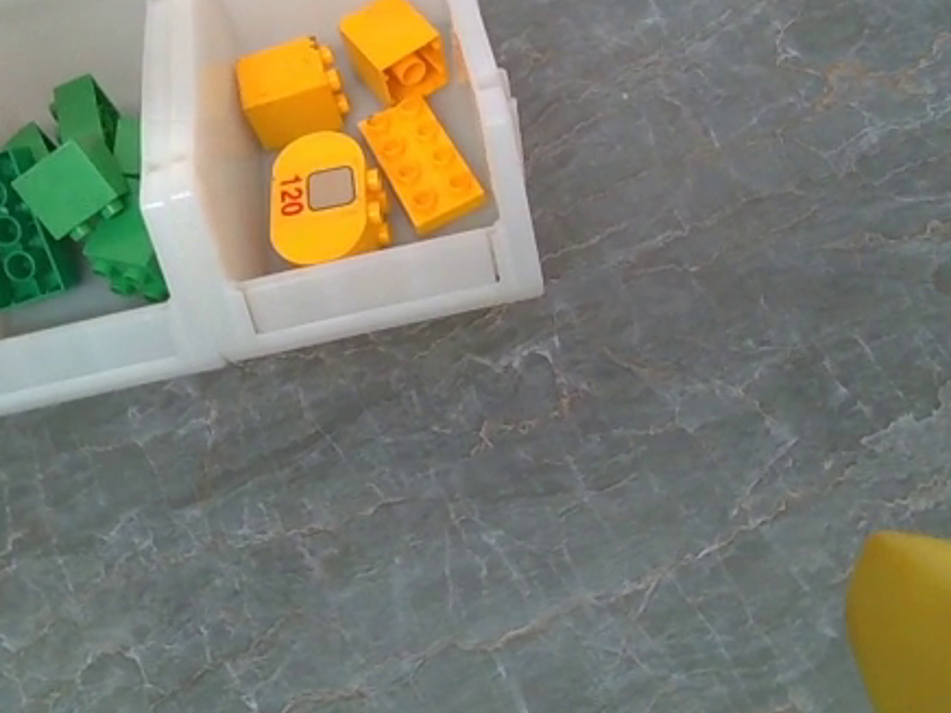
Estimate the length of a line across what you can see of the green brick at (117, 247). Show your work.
True span ≈ 3.4 cm
Endpoints: (107, 218), (134, 294)
Span in pixels = √((134 - 107)² + (294 - 218)²) = 81 px
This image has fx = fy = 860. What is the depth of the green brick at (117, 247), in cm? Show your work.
Distance = focal length × true span / span in pixels = 860 × 3.4 / 81 = 36.1 cm
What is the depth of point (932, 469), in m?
0.276
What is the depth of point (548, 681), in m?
0.267
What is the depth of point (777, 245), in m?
0.328
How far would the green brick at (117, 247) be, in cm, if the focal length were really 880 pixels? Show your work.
Distance = focal length × true span / span in pixels = 880 × 3.4 / 81 = 36.9 cm
